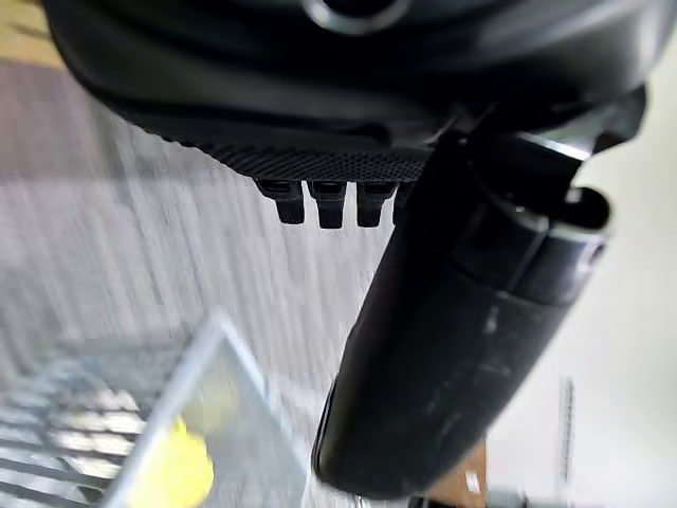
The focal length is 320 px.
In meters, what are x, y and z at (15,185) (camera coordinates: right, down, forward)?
(-0.623, -0.153, 0.568)

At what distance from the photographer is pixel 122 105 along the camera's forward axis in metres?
0.053

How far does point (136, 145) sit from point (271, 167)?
2.888 ft

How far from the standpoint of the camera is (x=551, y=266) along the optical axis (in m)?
0.048

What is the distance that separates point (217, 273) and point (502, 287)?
3.384ft

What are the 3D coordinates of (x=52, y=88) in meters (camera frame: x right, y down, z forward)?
(-0.598, -0.356, 0.610)

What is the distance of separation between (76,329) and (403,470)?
831mm

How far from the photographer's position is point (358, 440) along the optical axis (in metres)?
0.074

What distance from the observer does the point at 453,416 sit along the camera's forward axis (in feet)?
0.212

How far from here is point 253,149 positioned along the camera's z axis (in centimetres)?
7.6

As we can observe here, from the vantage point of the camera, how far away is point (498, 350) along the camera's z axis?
0.057 m

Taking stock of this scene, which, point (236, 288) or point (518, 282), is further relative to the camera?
point (236, 288)

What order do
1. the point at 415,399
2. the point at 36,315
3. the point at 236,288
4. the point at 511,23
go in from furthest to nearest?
1. the point at 236,288
2. the point at 36,315
3. the point at 415,399
4. the point at 511,23

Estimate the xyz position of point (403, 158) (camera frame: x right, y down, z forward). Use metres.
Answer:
(0.010, -0.025, 0.070)

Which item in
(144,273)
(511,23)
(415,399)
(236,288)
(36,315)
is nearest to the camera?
(511,23)

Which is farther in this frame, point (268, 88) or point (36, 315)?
point (36, 315)

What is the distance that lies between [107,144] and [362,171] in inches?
34.27

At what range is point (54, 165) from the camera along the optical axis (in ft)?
2.037

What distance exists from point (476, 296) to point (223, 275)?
1.045 m

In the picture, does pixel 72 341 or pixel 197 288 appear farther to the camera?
pixel 197 288

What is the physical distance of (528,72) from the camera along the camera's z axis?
0.042 meters

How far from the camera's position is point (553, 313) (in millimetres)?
54

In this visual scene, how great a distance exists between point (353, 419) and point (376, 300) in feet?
0.094
